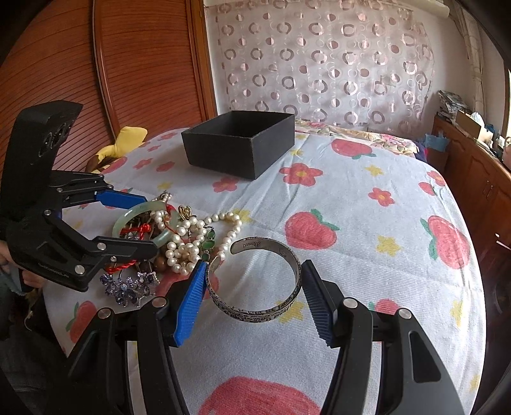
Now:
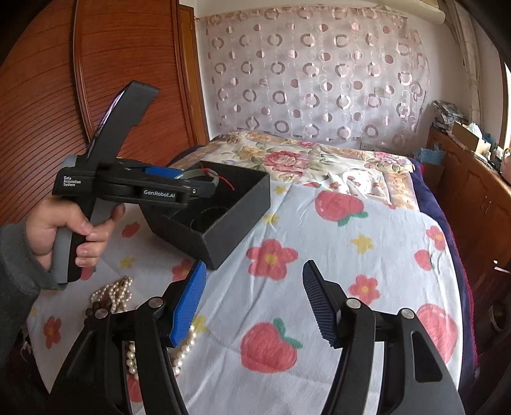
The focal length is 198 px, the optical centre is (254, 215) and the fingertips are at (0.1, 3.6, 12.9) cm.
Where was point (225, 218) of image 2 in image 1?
[265, 134]
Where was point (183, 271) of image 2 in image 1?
[223, 184]
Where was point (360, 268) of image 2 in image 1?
[375, 184]
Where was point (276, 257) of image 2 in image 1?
[305, 173]
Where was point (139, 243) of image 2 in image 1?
[175, 173]
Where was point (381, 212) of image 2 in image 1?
[387, 155]
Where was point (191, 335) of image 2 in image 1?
[237, 222]
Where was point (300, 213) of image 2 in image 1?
[320, 150]
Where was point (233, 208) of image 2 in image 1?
[271, 129]
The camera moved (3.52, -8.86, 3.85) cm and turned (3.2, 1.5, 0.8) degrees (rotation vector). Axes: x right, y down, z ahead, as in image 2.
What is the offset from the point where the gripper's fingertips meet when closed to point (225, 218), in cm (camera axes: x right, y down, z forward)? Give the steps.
Match in image 1: (265, 134)
Lens distortion: too large to triangulate
Depth by eye ≈ 19.2 cm
Right of the camera = (x − centre x) × depth / focal length = (225 − 254) × 19.2 / 198 = -2.8 cm
Down from the camera = (y − centre y) × depth / focal length = (218 − 215) × 19.2 / 198 = 0.3 cm
Offset = (right, down, depth) − fingertips = (-2.8, 0.3, 19.2) − (0.1, 3.6, 12.9) = (-2.9, -3.3, 6.3) cm
Would closing now pinch that exact spot? no
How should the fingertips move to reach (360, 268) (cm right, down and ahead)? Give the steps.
Match in image 1: (375, 184)
Lens distortion: too large to triangulate
Depth by eye ≈ 18.8 cm
Right of the camera ≈ 11.6 cm
Down from the camera ≈ 5.8 cm
Offset = (right, down, depth) − fingertips = (11.6, 5.8, 18.8) − (0.1, 3.6, 12.9) = (11.5, 2.2, 5.9) cm
Would closing now pinch that exact spot? no
